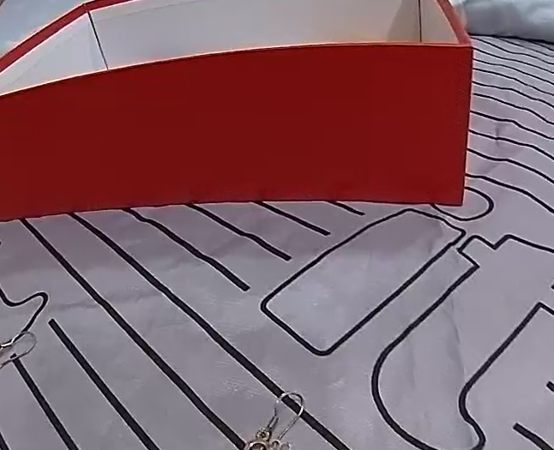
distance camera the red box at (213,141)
20.2 cm

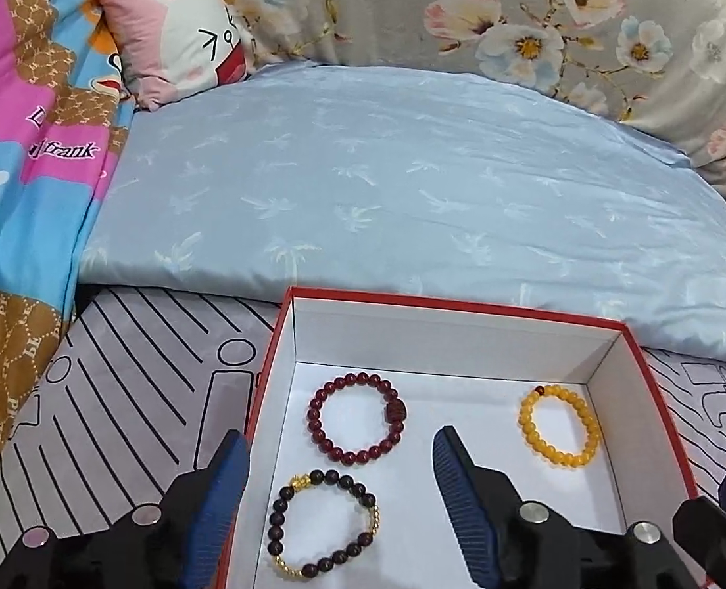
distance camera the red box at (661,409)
18.7 cm

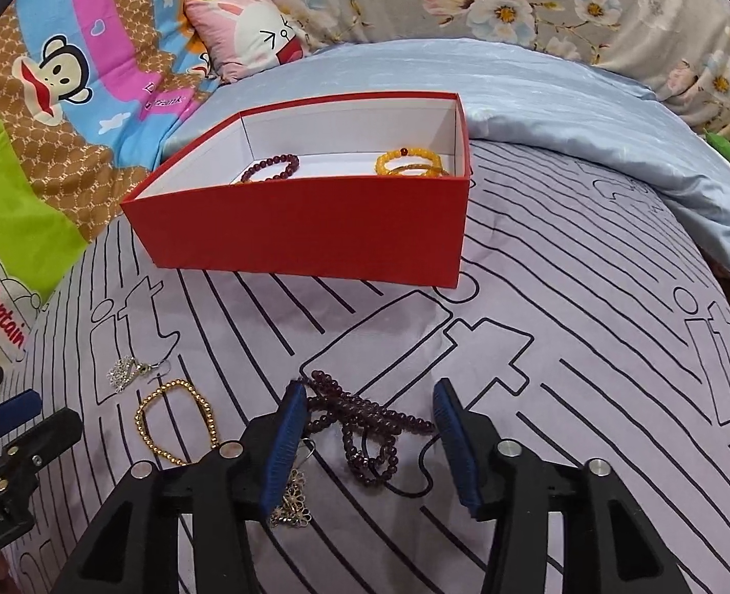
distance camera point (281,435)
8.5 cm

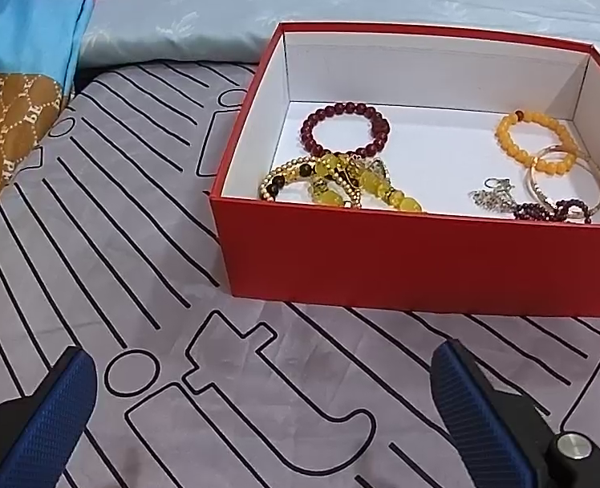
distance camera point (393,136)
32.6 cm

